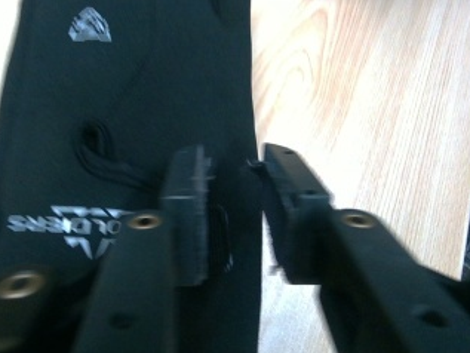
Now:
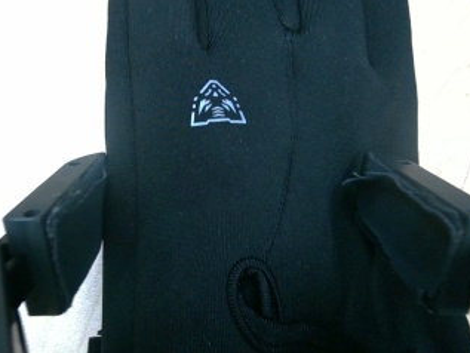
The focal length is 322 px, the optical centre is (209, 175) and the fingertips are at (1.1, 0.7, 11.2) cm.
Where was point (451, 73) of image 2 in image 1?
[290, 53]
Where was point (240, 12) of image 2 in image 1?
out of view
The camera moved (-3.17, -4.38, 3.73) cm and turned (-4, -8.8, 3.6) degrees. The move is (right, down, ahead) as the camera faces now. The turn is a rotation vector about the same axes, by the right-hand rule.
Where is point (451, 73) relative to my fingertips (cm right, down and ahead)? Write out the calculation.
Same point in image 1: (290, 53)
Lens distortion: small
Corrected for the turn = (290, 53) rotated by (4, 8.8, -3.6) degrees = (339, 12)
Shift in x = 339 - 451 = -112 px
Pixels from centre = 339 - 209 = 130 px
Depth = (focal length * move right - pixels from centre * move ahead) / shift = (322 * (-3.17) - 130 * 3.73) / (-112) = (-1020.74 - 484.9) / (-112) = -1505.64 / (-112) = 13.4 cm
Right of the camera = (x - centre x) * depth / focal length = (451 - 209) * 13.4 / 322 = 10.1 cm
Down from the camera = (y - centre y) * depth / focal length = (73 - 175) * 13.4 / 322 = -4.2 cm
From the fingertips = (right, down, depth) - fingertips = (10.1, -4.2, 13.4) - (1.1, 0.7, 11.2) = (9.0, -4.9, 2.2) cm
Would the fingertips close on that exact spot? no
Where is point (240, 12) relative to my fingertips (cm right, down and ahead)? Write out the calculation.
Same point in image 1: out of view, so can't triangulate
Depth ~ 10.6 cm
Right of the camera = (x - centre x) * depth / focal length = (240 - 209) * 10.6 / 322 = 1.0 cm
Down from the camera = (y - centre y) * depth / focal length = (12 - 175) * 10.6 / 322 = -5.4 cm
From the fingertips = (right, down, depth) - fingertips = (1.0, -5.4, 10.6) - (1.1, 0.7, 11.2) = (-0.1, -6.1, -0.6) cm
Would the fingertips close on that exact spot? no
